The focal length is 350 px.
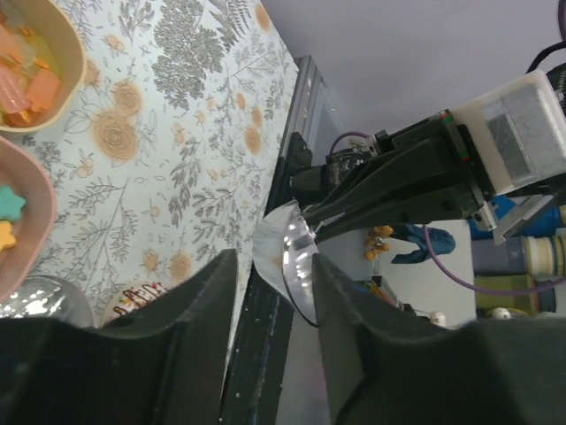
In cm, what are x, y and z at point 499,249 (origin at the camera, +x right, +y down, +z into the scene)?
(145.2, 21.7, 223.4)

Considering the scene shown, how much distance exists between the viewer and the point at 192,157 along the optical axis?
1.279 feet

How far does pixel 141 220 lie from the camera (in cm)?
32.3

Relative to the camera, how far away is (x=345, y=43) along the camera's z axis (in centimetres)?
65.2

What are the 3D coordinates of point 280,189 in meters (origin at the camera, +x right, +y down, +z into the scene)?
(0.007, -0.041, 0.540)

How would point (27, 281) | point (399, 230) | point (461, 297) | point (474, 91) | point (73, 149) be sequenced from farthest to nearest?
point (461, 297), point (399, 230), point (474, 91), point (73, 149), point (27, 281)

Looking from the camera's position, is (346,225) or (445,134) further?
(346,225)

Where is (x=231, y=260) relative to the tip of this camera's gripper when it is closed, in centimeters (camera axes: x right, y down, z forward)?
(-1.5, -0.1, -1.9)

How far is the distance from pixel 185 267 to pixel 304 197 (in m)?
0.25

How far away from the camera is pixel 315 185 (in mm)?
536

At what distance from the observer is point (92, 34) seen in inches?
11.72

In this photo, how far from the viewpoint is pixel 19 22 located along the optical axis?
232mm

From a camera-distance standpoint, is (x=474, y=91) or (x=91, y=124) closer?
(x=91, y=124)

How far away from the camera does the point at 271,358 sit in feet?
1.59

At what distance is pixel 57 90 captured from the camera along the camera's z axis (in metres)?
0.25

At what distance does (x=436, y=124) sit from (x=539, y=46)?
0.58 m

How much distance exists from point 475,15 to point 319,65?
27.8cm

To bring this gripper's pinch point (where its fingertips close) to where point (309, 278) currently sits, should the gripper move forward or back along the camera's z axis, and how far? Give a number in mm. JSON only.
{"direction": "forward", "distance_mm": 61}

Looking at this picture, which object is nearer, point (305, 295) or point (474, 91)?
point (305, 295)

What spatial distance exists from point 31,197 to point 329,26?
57.9 cm

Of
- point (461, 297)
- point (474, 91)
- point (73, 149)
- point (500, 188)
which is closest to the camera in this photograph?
point (500, 188)

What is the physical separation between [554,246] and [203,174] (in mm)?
2449

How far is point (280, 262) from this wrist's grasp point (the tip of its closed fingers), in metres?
0.05

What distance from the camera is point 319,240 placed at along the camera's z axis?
0.27 meters

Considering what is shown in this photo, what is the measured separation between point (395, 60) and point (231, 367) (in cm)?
61.4

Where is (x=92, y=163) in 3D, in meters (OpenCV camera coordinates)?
(-0.153, -0.044, 0.288)

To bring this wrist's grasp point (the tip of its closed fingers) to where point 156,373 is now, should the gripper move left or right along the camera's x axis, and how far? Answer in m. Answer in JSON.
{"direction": "left", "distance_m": 0.017}
